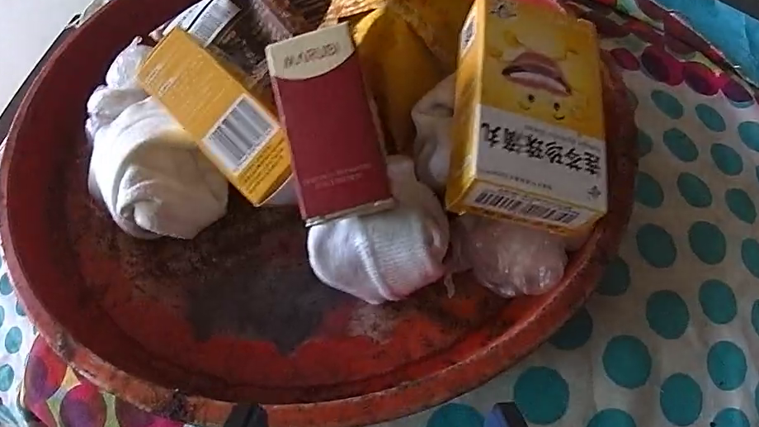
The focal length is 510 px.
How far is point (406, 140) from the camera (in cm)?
21.4
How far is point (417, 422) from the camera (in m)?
0.194
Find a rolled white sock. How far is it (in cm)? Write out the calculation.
Position in the image: (379, 251)
Endpoints: (335, 288), (437, 197)
Apparent size = sqrt((437 - 335)^2 + (288 - 197)^2) = 137 px
Actual size: about 5.1 cm
Depth = focal length * actual size / apparent size = 510 * 5.1 / 137 = 19.0 cm
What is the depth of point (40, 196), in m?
0.228
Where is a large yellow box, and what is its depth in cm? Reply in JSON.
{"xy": [532, 119], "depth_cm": 16.0}
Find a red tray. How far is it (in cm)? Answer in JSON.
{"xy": [120, 334], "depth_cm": 20.7}
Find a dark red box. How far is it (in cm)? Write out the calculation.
Position in the image: (334, 135)
Endpoints: (286, 134), (376, 114)
Apparent size = sqrt((376 - 286)^2 + (134 - 114)^2) = 92 px
Actual size: about 2.9 cm
Depth = focal length * actual size / apparent size = 510 * 2.9 / 92 = 16.1 cm
